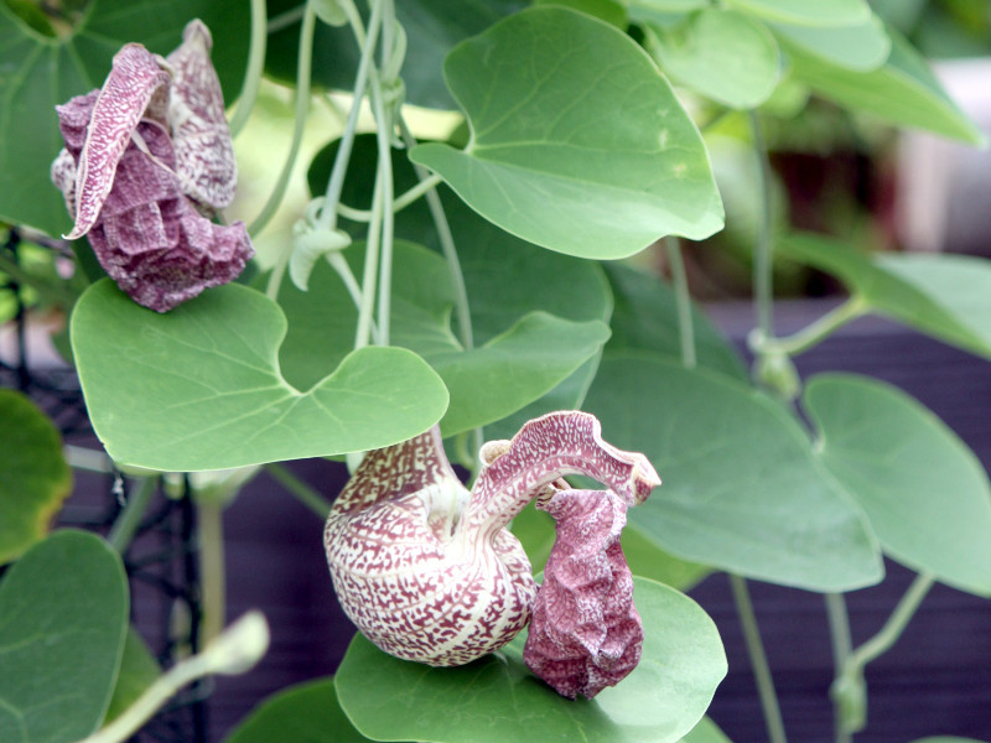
- which one is more distant the purple speckled petal @ column 585, row 599 or the surface at column 311, row 305
- The surface at column 311, row 305
- what is distance of the curved flower tube @ column 458, row 535 to the camera
- Roughly 28.4 centimeters
- I'm wondering how far the heart-shaped green leaf @ column 232, row 384 is from the curved flower tube @ column 458, row 535.
- Roughly 5.4 centimeters
- Give me the direct distance from the pale green stem @ column 385, row 209 to the purple speckled petal @ column 585, row 599.
- Roughly 9.5 centimeters
- So how far is the surface at column 148, row 261 from the green vine stem @ column 446, row 244?
- Roughly 6.8 centimeters
- Measured from the camera, is the pale green stem @ column 385, row 209 farther than the surface at column 649, row 384?
- No
- Of the surface at column 148, row 261 and the surface at column 55, row 555, which is a longer way from the camera?
- The surface at column 55, row 555
- From where this photo was taken, how far away is the heart-shaped green leaf @ column 232, row 384?
- Roughly 29.9 centimeters
